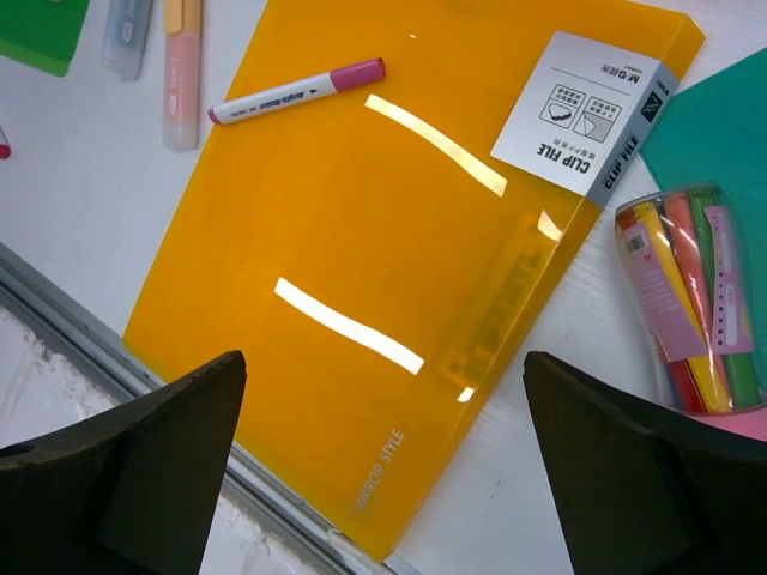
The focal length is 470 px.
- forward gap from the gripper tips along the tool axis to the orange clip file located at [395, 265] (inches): 4.2
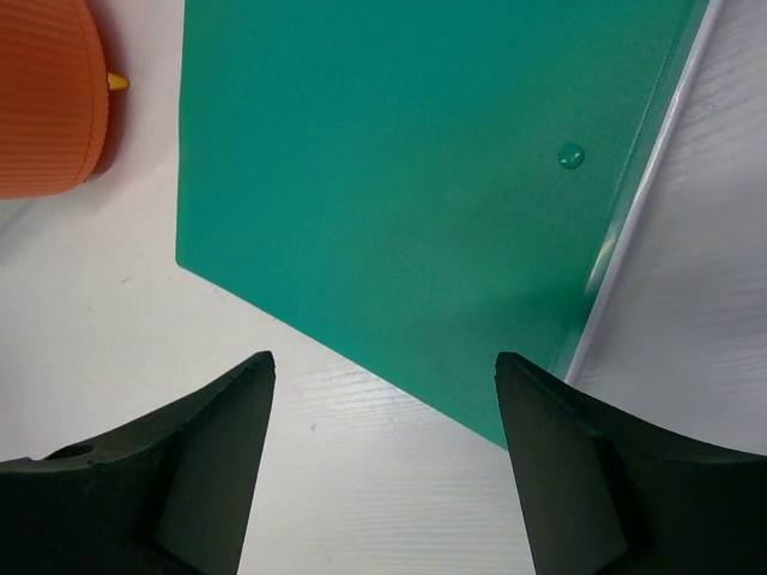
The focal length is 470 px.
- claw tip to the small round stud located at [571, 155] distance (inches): 3.7
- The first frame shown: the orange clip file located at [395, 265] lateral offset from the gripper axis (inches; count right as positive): +0.2
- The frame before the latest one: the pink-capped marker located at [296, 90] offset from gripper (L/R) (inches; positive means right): -2.0
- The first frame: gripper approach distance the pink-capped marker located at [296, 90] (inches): 7.7
